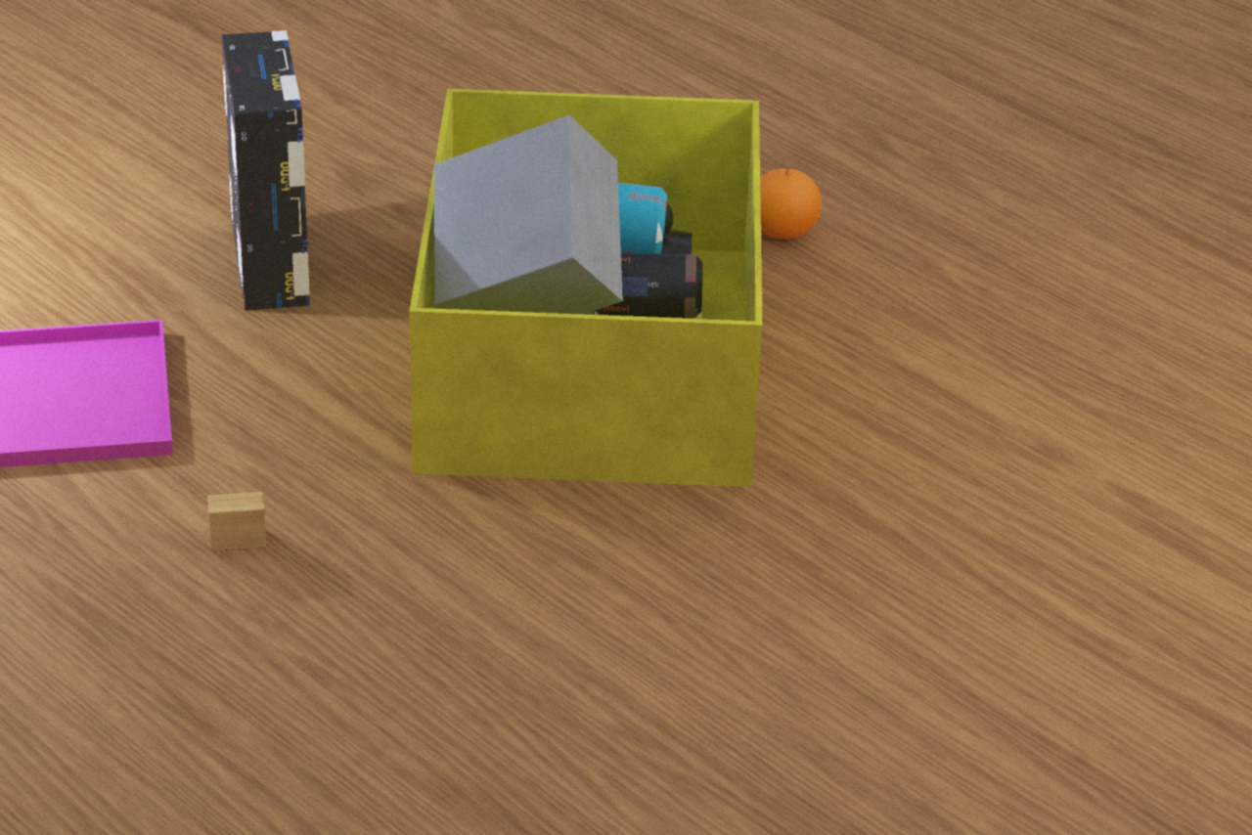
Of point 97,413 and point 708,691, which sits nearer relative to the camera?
point 708,691

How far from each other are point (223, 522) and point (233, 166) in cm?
45.7

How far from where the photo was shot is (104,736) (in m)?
2.282

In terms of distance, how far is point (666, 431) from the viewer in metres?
2.549

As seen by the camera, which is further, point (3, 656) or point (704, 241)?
point (704, 241)

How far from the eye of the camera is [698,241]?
114.13 inches

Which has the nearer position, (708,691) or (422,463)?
(708,691)

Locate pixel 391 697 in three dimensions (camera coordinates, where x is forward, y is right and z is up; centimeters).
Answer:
(233.1, -18.7, -22.3)

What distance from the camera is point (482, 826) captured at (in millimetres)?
2210

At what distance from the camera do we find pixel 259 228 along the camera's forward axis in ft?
9.010

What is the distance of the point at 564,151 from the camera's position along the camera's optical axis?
2555mm

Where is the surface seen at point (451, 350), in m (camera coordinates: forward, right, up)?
(2.508, -0.150, 0.057)

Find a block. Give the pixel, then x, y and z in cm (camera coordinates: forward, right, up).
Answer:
(237, 521), at (246.8, -32.8, -8.8)

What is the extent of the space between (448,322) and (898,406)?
45.4 centimetres

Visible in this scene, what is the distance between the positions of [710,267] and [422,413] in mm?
446

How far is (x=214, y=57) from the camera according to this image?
3219 mm

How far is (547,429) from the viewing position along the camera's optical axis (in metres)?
2.552

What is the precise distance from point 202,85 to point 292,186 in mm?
483
